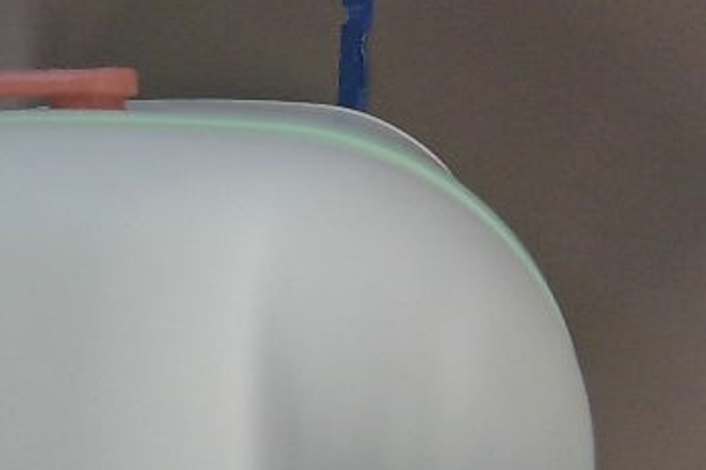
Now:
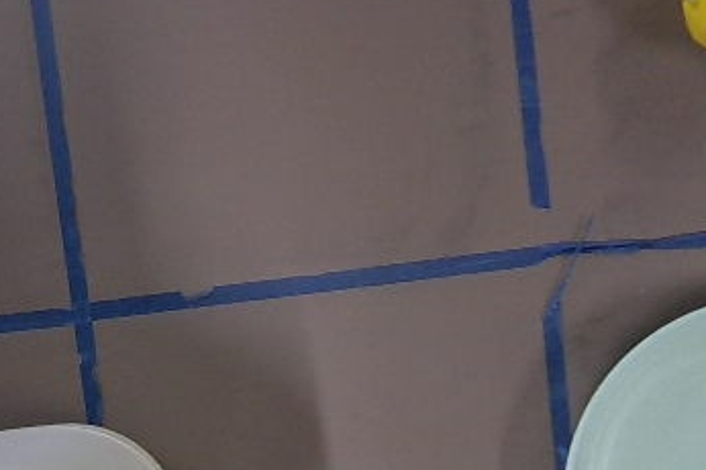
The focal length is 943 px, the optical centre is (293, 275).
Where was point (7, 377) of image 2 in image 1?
[220, 26]
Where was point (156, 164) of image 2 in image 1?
out of view
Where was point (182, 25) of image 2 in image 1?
out of view
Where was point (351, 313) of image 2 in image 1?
out of view
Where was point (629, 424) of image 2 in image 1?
out of view
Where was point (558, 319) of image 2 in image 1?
out of view
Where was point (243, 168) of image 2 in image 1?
out of view
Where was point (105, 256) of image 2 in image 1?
out of view
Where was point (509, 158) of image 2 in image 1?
out of view
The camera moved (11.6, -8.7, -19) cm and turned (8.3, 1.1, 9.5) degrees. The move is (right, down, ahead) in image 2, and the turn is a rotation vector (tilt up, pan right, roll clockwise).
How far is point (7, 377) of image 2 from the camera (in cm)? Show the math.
In image 1: (220, 26)
Lens distortion: small
Without the rotation = (220, 26) rotated by (-8.3, -1.1, -9.5) degrees = (176, 183)
Parallax in y = 183 - 377 = -194 px
Pixels from centre = 183 - 275 = -92 px
Depth = (focal length × move down - pixels from centre × move ahead) / parallax = (943 × (-8.7) - (-92) × (-19)) / (-194) = (-8204.1 - 1748) / (-194) = -9952.1 / (-194) = 51.3 cm
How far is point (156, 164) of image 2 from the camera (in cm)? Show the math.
In image 1: out of view, so can't triangulate
Depth by eye ≈ 49.9 cm
